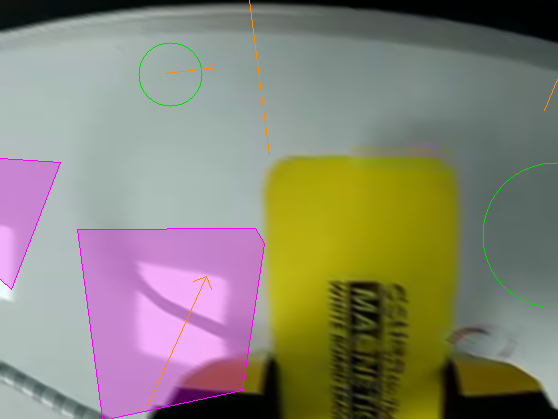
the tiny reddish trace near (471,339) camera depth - 16.0 cm
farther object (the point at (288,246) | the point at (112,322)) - the point at (112,322)
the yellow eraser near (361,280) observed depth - 8.8 cm
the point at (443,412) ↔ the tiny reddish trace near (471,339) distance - 9.1 cm
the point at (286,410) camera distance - 9.5 cm
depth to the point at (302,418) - 9.4 cm
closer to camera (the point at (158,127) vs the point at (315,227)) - the point at (315,227)
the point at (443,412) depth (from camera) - 8.3 cm
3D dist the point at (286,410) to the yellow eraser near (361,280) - 4.3 cm
